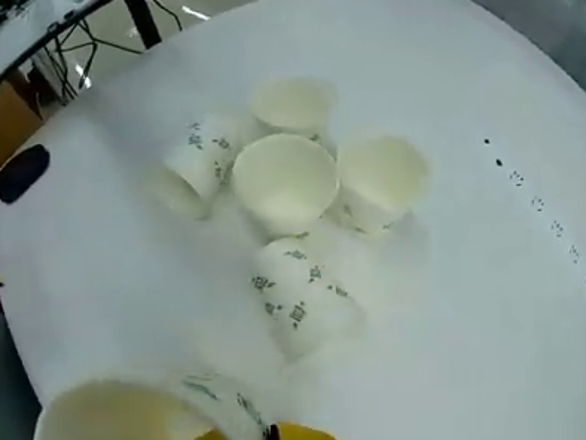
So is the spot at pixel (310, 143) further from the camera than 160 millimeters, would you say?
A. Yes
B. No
A.
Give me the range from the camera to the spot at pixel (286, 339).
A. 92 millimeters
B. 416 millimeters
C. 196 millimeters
C.
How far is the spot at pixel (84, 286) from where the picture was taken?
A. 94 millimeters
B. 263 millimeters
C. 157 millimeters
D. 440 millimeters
B.
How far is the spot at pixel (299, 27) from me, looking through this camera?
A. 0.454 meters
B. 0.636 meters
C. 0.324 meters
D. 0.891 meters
A.
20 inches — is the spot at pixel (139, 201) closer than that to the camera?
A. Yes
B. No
A.
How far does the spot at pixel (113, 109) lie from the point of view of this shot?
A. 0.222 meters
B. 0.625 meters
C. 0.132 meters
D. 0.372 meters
D.
